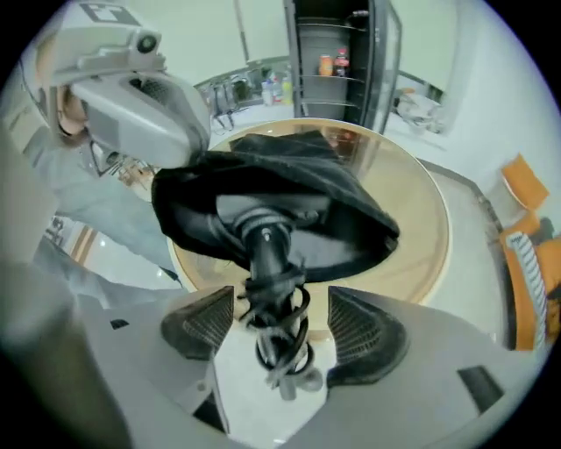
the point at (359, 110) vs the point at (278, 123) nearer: point at (278, 123)
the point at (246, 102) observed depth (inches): 38.6
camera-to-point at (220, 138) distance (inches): 43.4
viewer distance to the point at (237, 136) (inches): 14.9
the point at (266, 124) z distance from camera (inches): 16.6
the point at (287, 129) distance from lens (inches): 17.1
